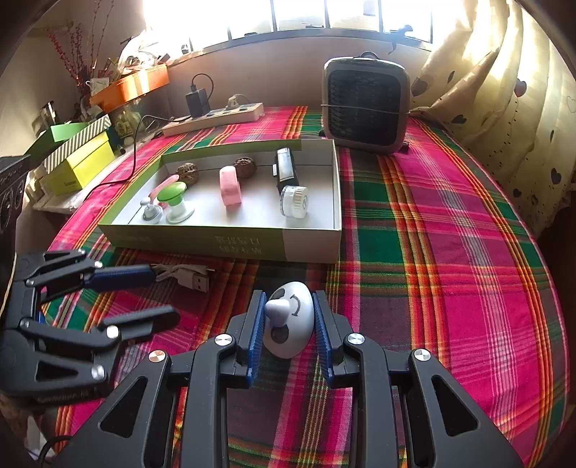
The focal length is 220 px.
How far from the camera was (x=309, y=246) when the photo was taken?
0.486 ft

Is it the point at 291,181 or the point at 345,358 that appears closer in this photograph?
the point at 345,358

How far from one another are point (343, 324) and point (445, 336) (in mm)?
90

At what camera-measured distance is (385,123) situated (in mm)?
231

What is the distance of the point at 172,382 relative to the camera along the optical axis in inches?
2.44

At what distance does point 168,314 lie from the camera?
0.12m

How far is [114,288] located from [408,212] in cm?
26.2

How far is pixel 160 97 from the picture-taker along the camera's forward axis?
515mm

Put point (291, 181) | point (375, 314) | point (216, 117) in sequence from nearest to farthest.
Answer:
point (375, 314) → point (291, 181) → point (216, 117)

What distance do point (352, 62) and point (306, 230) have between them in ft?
0.76

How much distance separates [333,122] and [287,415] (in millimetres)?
312

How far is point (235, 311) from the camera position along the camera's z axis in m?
0.14

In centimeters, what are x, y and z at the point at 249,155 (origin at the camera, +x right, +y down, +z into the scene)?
(-4.5, -10.5, 25.4)

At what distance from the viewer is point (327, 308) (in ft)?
0.33

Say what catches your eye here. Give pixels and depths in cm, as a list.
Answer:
- power strip (216,115): 41.7 cm
- white egg-shaped gadget (288,324): 10.4 cm
- grey heater (365,104): 22.6 cm

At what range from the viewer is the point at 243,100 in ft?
1.55

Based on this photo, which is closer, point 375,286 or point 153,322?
point 153,322

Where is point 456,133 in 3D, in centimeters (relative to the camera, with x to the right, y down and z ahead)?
(42.2, -26.7, 37.9)
